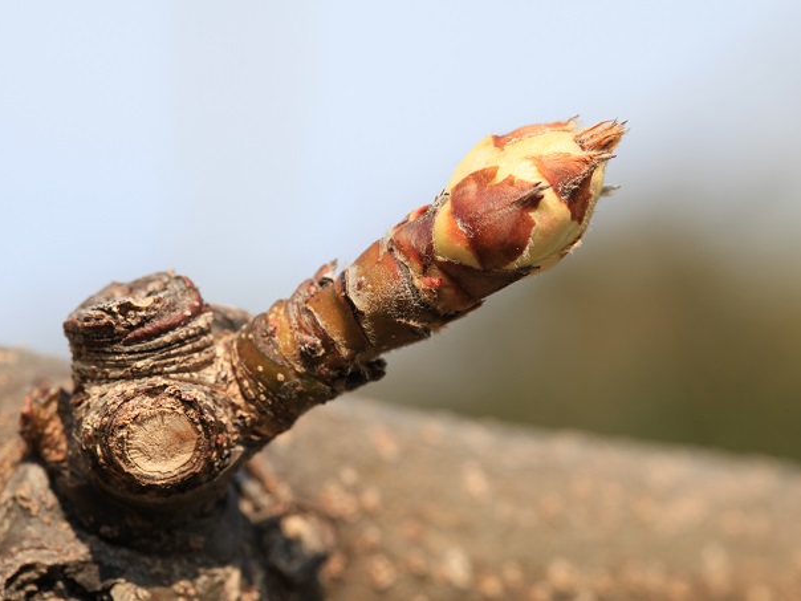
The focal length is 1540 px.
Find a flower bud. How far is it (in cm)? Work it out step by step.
Location: (524, 195)
Endpoints: (436, 256), (623, 128)
Span in the image = √((623 − 436)² + (256 − 128)²) = 227 px
True span ≈ 1.4 cm
Depth = focal length × true span / span in the image = 1540 × 1.4 / 227 = 9.5 cm
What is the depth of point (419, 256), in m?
0.095
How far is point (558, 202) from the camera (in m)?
0.090
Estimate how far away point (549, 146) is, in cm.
9.2
